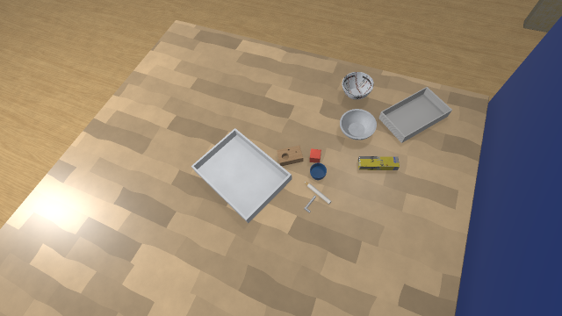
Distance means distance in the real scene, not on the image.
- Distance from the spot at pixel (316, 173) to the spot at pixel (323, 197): 0.075 metres
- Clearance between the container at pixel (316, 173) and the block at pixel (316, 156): 0.009 metres
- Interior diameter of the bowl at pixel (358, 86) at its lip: 0.092 metres
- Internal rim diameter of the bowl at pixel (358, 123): 0.097 metres
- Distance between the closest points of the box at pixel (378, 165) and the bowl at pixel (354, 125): 0.050 metres
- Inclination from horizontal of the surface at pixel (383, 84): 0 degrees
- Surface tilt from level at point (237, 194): 0 degrees
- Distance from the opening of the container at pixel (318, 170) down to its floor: 0.016 metres
